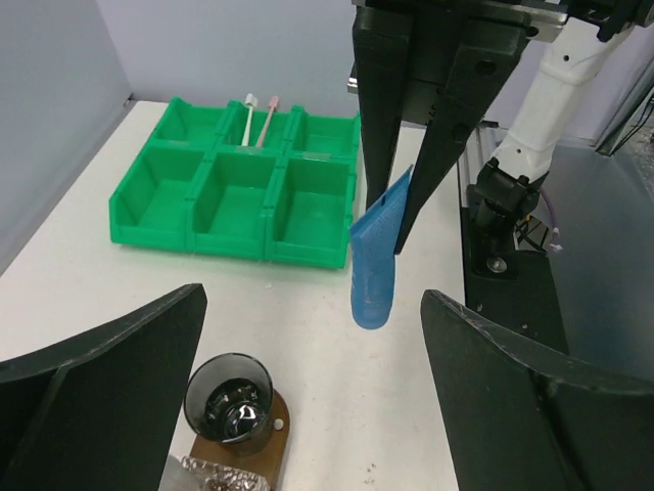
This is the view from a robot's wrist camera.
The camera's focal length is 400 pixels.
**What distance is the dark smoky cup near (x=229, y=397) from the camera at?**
approximately 42.6 centimeters

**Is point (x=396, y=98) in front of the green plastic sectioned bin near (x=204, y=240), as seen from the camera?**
yes

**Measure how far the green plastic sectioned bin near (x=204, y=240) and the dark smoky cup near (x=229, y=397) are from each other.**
approximately 25.5 centimeters

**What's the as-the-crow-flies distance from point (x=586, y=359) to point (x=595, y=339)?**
approximately 4.0 centimeters

